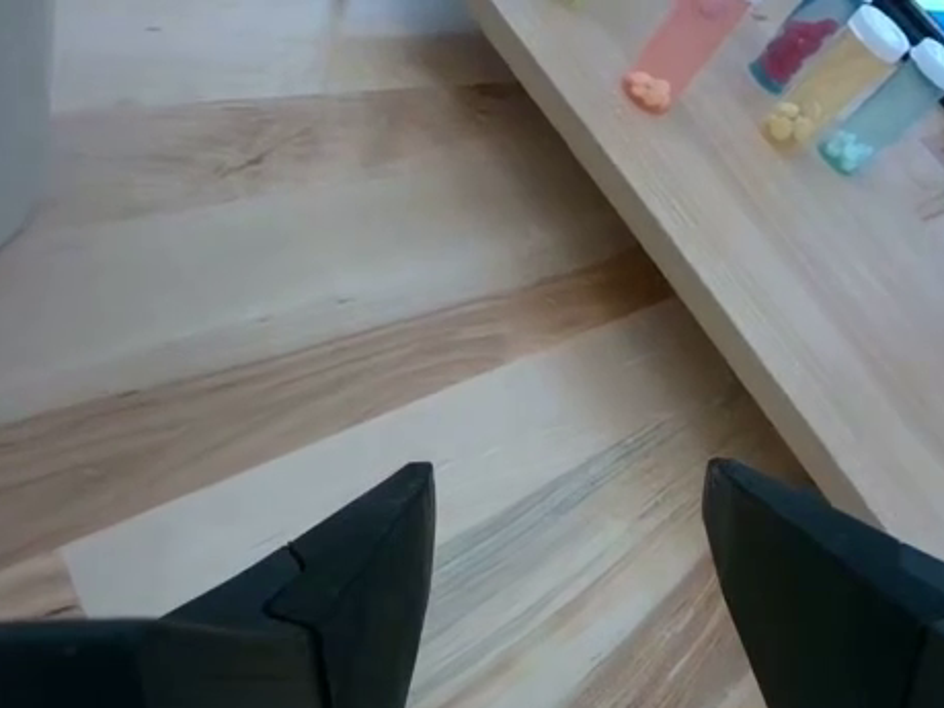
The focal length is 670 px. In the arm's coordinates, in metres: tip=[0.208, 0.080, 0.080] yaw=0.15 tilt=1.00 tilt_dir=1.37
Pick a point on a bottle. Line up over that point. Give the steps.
Bottle: pixel (928, 74)
Where the gripper would land: (385, 611)
Offset right in the image: about 0.186 m
Offset up in the image: about 0.221 m
Image right, in the arm's axes = (cos(yaw), sin(yaw)) = (cos(0.15), sin(0.15)) = (0.989, 0.149)
Image up, in the arm's axes = (-sin(yaw), cos(yaw)) = (-0.149, 0.989)
Move = offset right * image right + offset up * image up = 0.186 * (0.989, 0.149) + 0.221 * (-0.149, 0.989) = (0.151, 0.246) m
Target = tip + move = (0.208, 0.080) + (0.151, 0.246) = (0.359, 0.326) m
Length of the move = sqrt(0.151^2 + 0.246^2) = 0.289 m
Lined up to begin with (within 0.02 m)? 0.289 >= 0.02, so no
